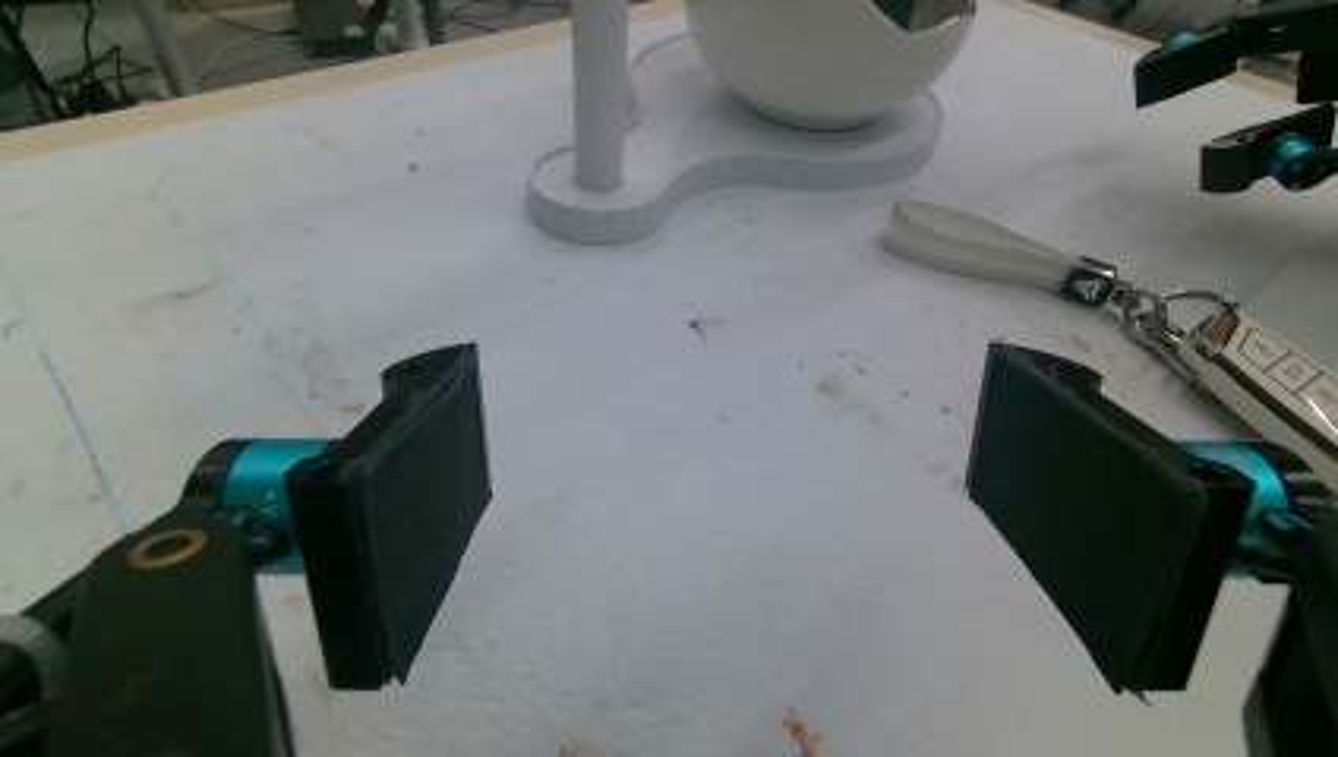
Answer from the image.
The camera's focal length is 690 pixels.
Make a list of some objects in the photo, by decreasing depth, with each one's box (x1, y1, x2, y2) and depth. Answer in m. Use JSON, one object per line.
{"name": "white plastic stand", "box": [527, 35, 940, 246], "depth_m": 0.317}
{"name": "white bowl", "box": [685, 0, 975, 129], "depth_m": 0.290}
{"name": "white plastic stand", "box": [571, 0, 628, 192], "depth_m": 0.268}
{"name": "white wrist strap keychain", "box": [884, 202, 1338, 492], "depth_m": 0.219}

